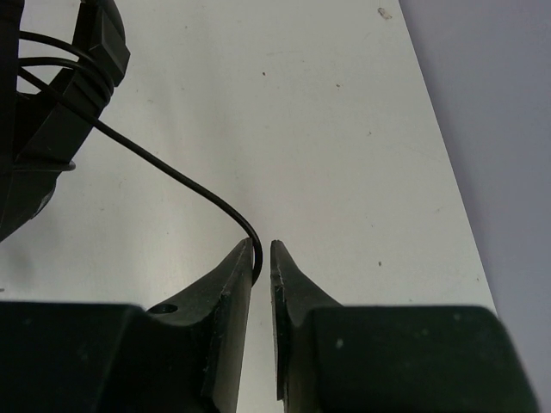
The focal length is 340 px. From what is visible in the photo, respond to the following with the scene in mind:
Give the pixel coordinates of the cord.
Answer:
(172, 171)

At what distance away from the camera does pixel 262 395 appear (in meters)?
0.38

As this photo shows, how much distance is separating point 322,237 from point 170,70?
293 mm

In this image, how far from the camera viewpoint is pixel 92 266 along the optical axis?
34.1cm

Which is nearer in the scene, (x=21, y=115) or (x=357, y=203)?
(x=21, y=115)

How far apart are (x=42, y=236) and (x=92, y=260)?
52 mm

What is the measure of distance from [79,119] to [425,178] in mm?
539

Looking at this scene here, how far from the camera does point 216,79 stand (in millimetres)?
451

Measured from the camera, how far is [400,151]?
1.834ft

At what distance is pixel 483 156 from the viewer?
56.2 centimetres

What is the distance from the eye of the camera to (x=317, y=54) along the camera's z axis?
535 mm

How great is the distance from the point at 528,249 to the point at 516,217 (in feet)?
0.17

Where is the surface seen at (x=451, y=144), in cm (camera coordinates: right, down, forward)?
(32.0, -12.3, 61.0)

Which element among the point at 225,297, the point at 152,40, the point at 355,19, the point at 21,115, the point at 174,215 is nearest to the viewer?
the point at 225,297

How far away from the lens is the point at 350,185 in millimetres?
501

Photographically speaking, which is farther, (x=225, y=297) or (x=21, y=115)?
(x=21, y=115)

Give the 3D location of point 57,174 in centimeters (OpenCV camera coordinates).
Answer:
(-10.2, -1.7, 15.5)

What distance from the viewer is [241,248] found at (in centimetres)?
13.8
